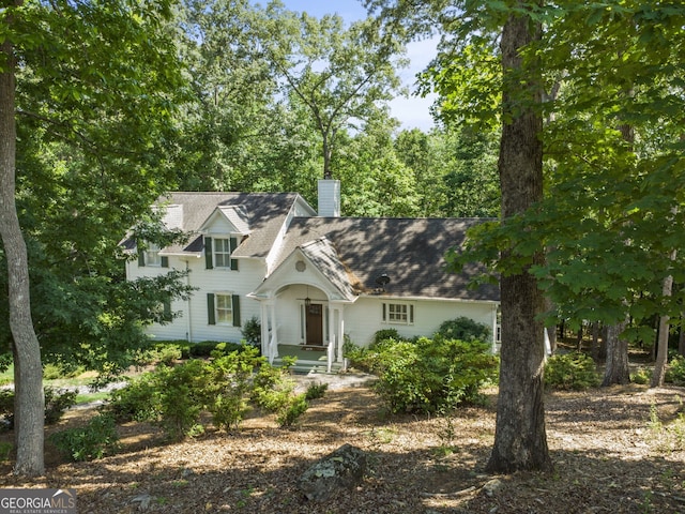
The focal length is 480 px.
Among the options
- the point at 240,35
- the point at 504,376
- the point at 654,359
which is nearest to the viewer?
the point at 504,376

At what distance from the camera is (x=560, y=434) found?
8430mm

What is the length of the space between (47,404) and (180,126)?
775cm

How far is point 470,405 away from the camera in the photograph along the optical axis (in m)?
10.8

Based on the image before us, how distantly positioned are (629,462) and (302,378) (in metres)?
11.5

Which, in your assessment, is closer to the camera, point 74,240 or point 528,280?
point 528,280

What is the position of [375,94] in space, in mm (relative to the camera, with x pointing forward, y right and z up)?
(28734, 1951, 9692)

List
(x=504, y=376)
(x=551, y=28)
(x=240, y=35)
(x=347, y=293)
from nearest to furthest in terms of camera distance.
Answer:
(x=551, y=28), (x=504, y=376), (x=347, y=293), (x=240, y=35)

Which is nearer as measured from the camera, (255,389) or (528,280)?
(528,280)

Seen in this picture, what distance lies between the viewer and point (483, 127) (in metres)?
6.26

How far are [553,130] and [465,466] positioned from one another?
15.2 feet

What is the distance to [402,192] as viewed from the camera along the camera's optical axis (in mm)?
31672

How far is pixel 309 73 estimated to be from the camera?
2912cm

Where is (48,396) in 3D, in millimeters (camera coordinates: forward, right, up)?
(12312, -7524, -3577)

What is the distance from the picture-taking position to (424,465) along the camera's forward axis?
6.84 metres

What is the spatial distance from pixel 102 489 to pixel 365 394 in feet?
26.3

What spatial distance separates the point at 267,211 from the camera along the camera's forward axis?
22.0 m

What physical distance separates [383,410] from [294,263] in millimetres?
9003

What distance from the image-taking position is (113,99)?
809 centimetres

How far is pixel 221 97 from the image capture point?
1210 inches

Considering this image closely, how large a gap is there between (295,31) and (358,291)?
56.8 feet

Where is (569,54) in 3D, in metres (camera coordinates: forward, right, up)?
(5.20, 2.46, 2.20)

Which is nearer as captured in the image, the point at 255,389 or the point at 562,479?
the point at 562,479
